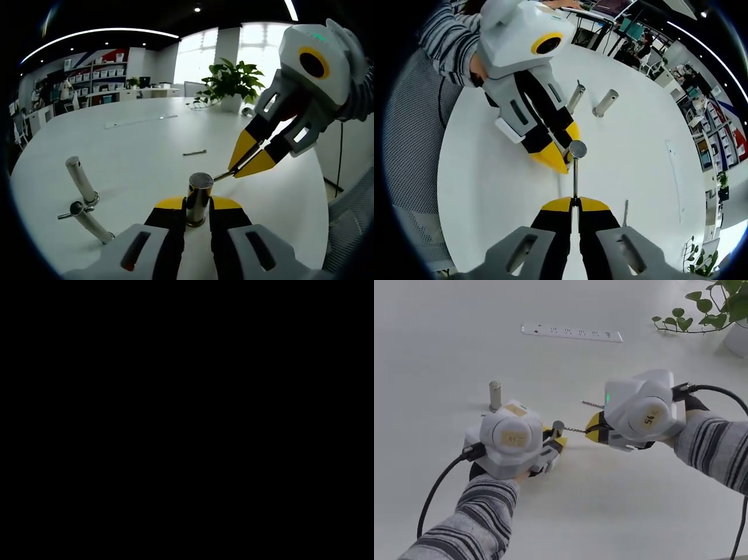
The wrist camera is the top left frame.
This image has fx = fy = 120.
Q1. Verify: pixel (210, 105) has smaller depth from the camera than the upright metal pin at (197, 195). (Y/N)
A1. N

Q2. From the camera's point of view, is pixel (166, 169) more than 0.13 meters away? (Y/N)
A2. Y

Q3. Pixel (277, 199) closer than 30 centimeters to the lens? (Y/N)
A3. Y

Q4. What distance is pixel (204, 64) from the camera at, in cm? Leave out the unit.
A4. 309.2

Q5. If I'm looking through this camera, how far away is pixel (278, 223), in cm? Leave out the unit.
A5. 10.9

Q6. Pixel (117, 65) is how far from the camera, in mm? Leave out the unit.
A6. 3572

